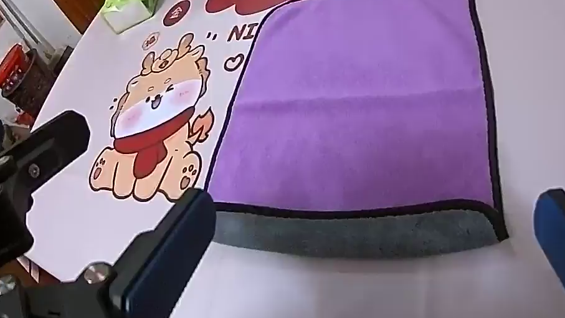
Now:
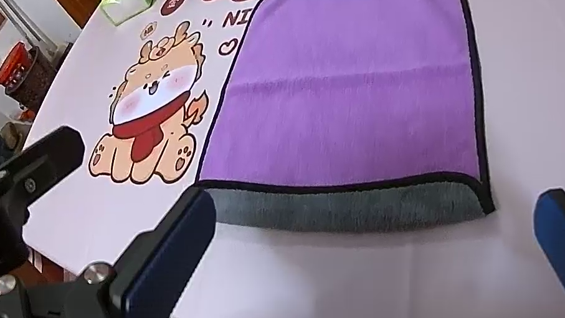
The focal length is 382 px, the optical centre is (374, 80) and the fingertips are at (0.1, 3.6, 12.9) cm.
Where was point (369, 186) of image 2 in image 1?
[384, 212]
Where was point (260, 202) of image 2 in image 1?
[271, 227]
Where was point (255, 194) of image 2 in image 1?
[265, 218]
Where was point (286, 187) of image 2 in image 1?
[298, 212]
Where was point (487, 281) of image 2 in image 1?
[501, 306]
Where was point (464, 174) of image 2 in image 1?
[479, 201]
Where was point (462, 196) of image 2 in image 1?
[477, 224]
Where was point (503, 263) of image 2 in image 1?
[517, 289]
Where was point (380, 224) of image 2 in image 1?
[395, 251]
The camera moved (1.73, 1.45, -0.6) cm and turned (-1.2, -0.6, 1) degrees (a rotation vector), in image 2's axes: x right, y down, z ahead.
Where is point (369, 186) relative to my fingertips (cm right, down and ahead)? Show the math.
Same point in image 1: (384, 212)
Lens distortion: small
Without the rotation = (384, 212) rotated by (1.2, 0.6, -1) degrees = (390, 203)
Disparity in x = 390 - 369 = 21 px
Pixels from centre = 390 - 374 = 16 px
Depth = (focal length · move right - pixels from centre · move ahead) / disparity = (382 · 1.73 - 16 · (-0.6)) / 21 = (660.86 - (-9.6)) / 21 = 670.46 / 21 = 31.9 cm
Right of the camera ≈ -0.4 cm
Down from the camera ≈ 9.1 cm
From the fingertips = (right, down, depth) - fingertips = (-0.4, 9.1, 31.9) - (0.1, 3.6, 12.9) = (-0.5, 5.5, 19.0) cm
Between the fingers? no
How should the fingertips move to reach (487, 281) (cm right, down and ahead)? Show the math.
Same point in image 1: (501, 306)
Lens distortion: too large to triangulate
Depth by eye ≈ 25.8 cm
Right of the camera ≈ 8.8 cm
Down from the camera ≈ 15.6 cm
From the fingertips = (right, down, depth) - fingertips = (8.8, 15.6, 25.8) - (0.1, 3.6, 12.9) = (8.7, 12.0, 12.9) cm
Between the fingers? no
